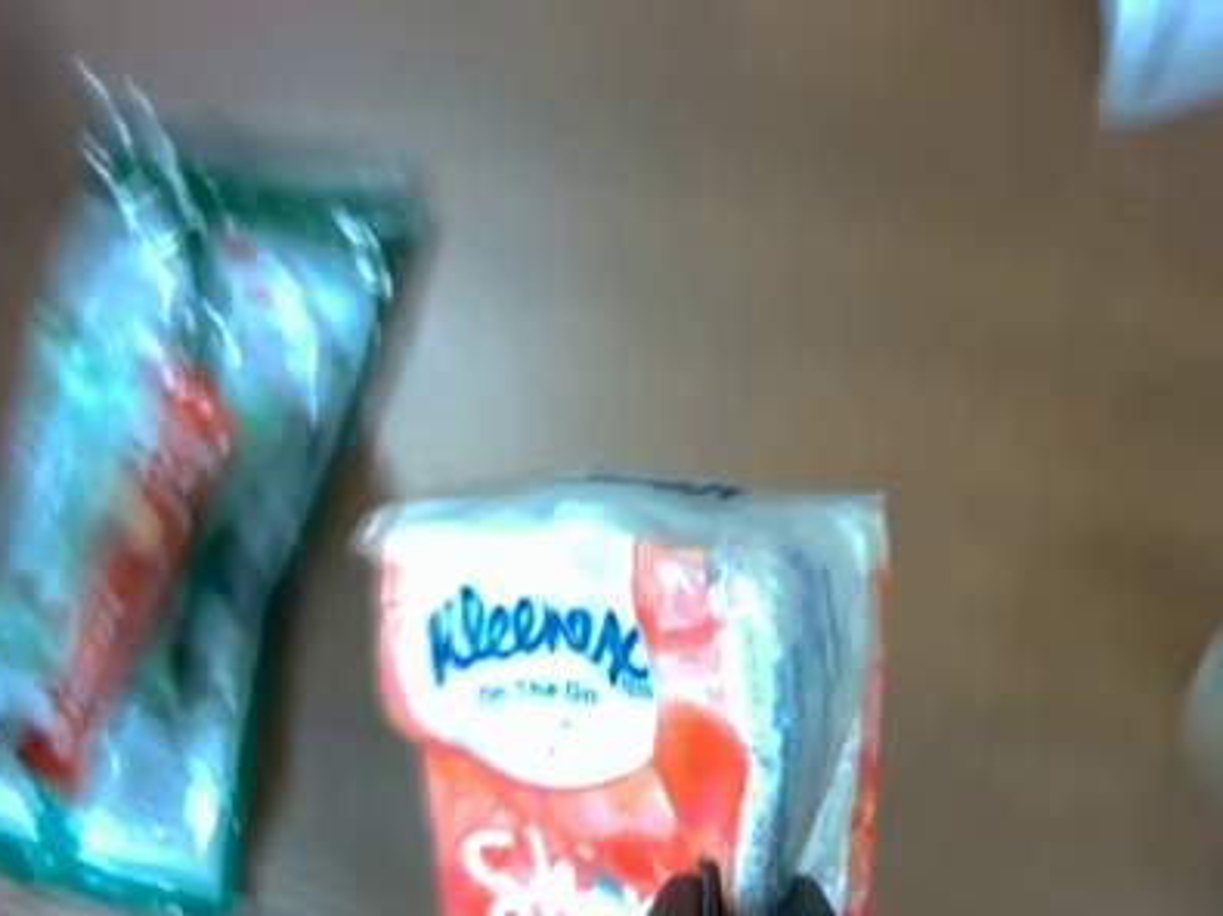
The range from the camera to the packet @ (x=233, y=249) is 37.8 cm.
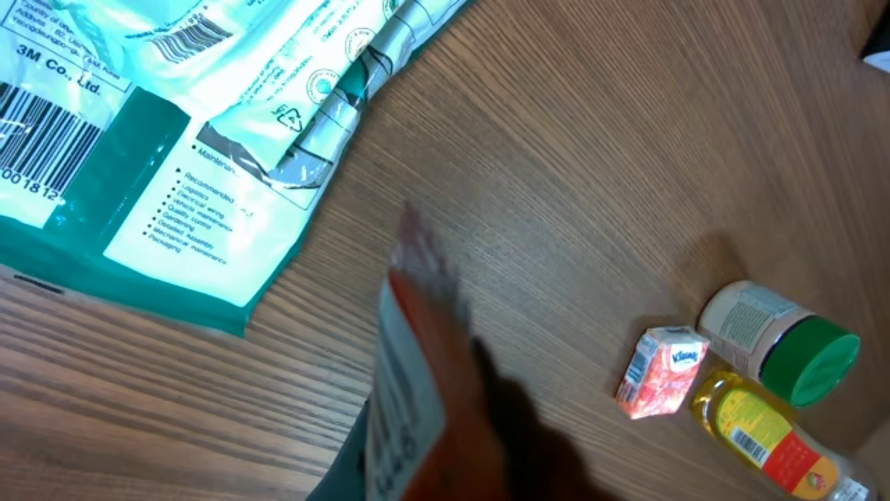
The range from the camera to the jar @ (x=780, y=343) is 32.0 cm.
